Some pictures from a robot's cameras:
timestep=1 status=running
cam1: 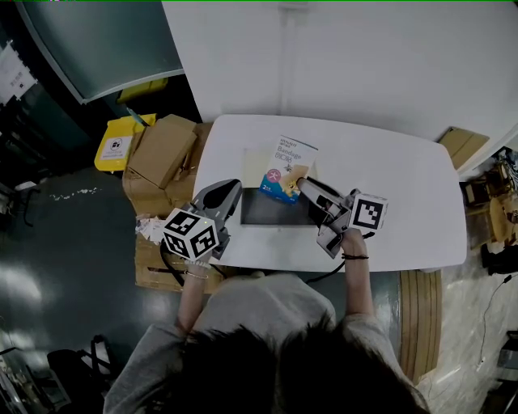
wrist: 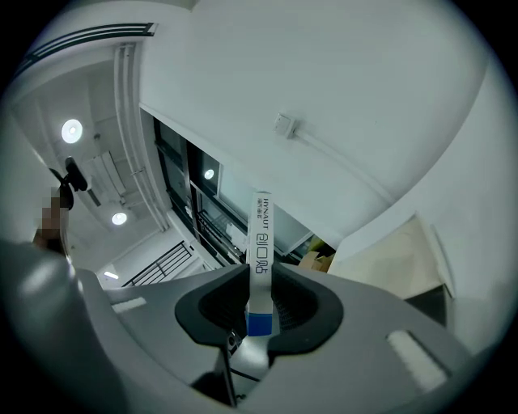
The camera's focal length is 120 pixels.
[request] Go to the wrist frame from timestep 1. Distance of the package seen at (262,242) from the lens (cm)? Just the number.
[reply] 10.7
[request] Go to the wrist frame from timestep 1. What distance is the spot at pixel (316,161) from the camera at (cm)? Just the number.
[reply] 45.6
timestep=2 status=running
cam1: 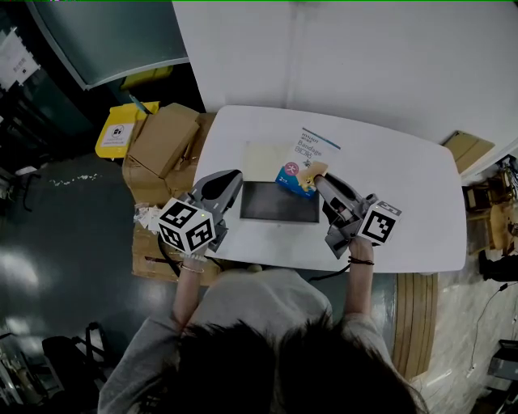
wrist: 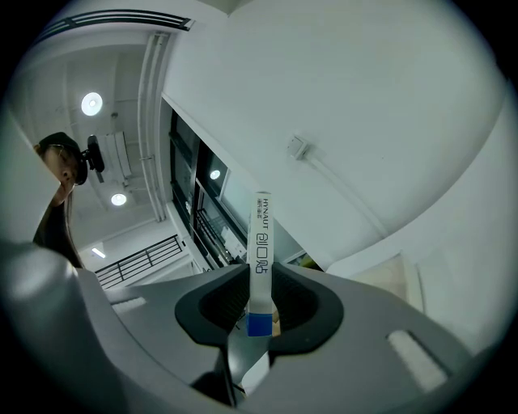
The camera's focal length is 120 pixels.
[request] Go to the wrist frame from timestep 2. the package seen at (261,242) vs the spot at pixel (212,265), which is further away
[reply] spot at pixel (212,265)
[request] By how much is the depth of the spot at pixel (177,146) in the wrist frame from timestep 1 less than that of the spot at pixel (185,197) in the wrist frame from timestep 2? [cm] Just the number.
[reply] 118.9
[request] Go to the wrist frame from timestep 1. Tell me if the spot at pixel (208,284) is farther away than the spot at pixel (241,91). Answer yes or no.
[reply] No
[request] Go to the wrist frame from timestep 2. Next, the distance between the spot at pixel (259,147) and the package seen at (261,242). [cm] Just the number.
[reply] 61.1
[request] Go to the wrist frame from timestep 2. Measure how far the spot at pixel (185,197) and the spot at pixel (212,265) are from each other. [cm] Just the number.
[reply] 201.8
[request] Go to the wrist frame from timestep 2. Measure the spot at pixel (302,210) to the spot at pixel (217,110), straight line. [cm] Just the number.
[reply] 89.1
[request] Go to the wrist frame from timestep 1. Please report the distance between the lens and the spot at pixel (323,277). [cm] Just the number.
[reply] 7.5
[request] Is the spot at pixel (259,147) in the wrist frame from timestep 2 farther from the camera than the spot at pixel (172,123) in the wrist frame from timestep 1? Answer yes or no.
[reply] No
